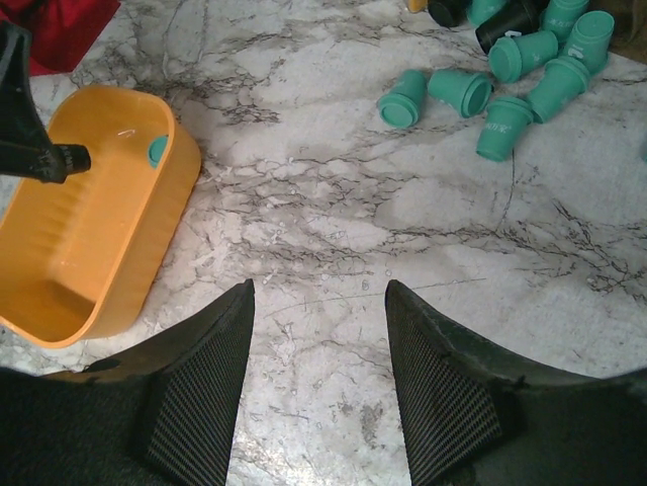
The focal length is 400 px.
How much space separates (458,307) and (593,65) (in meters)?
0.21

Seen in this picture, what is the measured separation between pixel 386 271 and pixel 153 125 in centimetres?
29.8

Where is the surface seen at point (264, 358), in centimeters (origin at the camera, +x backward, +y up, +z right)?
(-34.4, -9.8, -5.3)

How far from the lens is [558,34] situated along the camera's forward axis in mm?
315

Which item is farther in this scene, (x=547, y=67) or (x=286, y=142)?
(x=286, y=142)

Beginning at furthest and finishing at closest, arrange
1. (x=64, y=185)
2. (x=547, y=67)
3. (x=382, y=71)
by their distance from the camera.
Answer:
(x=64, y=185), (x=382, y=71), (x=547, y=67)

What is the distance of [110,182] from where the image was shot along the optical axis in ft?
1.45

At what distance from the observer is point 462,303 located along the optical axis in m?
0.31

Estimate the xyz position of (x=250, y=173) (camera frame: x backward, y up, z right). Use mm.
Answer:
(-392, 71, -74)

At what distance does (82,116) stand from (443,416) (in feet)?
1.54

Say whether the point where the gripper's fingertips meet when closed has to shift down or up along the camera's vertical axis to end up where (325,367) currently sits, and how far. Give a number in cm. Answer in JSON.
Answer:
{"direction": "down", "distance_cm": 8.2}

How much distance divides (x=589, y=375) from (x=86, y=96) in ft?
1.66

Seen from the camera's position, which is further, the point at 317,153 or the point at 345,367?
the point at 317,153

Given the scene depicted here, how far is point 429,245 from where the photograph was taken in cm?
32.5

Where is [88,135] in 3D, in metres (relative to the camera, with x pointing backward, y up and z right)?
(-0.430, 0.120, -0.259)

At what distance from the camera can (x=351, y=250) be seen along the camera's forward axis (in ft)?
1.13

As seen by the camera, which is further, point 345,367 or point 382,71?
point 382,71

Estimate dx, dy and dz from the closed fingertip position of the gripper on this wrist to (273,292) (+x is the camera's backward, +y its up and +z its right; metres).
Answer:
(-0.207, -0.024, -0.041)

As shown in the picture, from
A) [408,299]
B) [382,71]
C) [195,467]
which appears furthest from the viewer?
[382,71]

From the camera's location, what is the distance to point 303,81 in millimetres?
399

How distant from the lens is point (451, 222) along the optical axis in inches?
12.75

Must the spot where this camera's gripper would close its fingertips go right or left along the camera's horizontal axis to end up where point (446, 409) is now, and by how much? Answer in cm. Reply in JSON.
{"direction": "right", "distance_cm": 2.9}

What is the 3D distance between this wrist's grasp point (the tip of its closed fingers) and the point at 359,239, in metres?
0.20

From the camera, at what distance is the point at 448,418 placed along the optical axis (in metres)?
0.08

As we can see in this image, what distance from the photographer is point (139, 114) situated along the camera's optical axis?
41.6 centimetres

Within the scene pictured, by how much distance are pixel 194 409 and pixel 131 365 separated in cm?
1.8

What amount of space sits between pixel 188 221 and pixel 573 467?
0.40 meters
